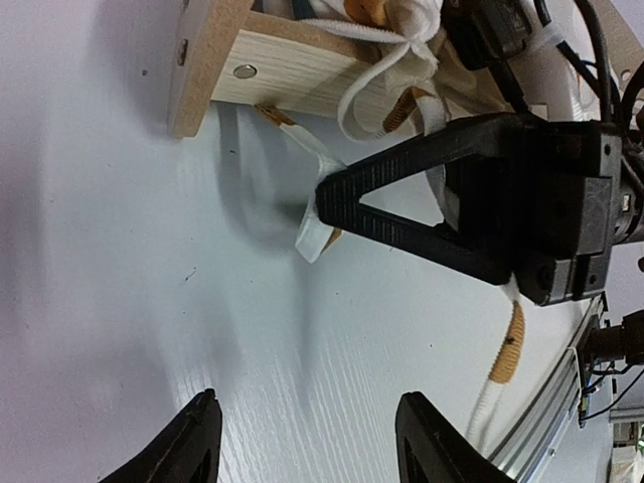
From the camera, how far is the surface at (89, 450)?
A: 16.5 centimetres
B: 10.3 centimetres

B: 10.3 centimetres

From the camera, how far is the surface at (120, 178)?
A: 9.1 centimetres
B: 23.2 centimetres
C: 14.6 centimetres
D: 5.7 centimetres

C: 14.6 centimetres

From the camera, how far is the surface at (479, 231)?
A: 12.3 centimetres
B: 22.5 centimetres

A: 12.3 centimetres

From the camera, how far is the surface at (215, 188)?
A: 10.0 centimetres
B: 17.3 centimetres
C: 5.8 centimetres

B: 17.3 centimetres

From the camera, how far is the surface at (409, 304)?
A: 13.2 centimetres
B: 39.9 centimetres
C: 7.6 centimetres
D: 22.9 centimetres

D: 22.9 centimetres

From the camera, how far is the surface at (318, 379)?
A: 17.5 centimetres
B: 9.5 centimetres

A: 17.5 centimetres

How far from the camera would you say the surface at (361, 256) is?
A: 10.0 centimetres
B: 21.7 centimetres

B: 21.7 centimetres

